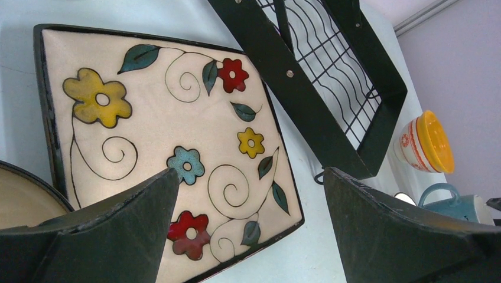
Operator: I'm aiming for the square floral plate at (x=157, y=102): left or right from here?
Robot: left
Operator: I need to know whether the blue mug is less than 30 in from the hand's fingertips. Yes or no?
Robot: yes
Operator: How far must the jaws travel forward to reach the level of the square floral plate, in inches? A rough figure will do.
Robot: 4
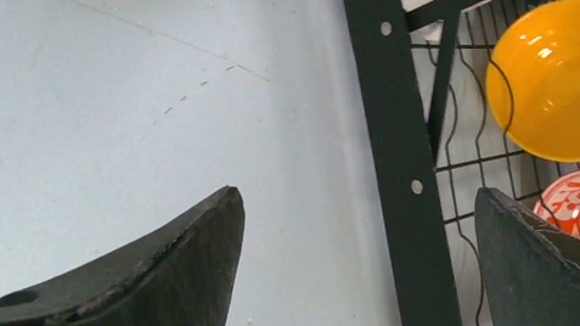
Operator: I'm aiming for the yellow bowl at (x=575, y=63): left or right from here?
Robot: right
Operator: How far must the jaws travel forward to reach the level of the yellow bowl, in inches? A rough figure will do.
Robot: 9
